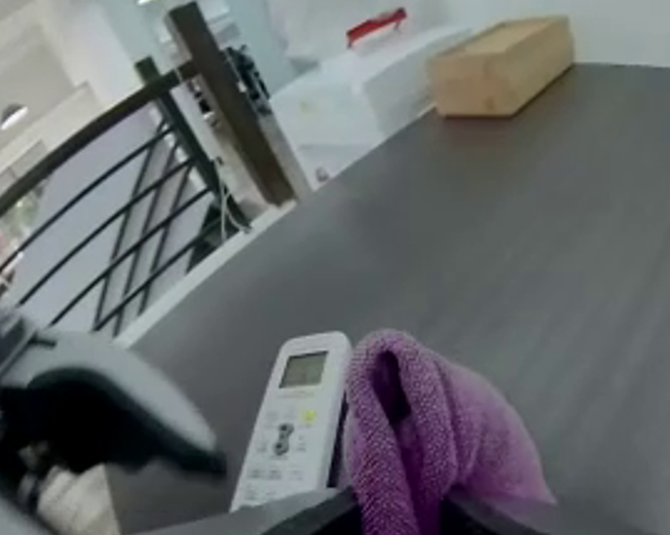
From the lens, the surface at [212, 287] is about 16.1 inches away.
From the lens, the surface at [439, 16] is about 24.1 inches away.
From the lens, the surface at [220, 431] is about 9.7 inches away.
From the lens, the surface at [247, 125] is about 79.2 inches away.
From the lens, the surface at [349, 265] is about 12.8 inches away.
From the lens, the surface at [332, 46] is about 23.0 inches away.
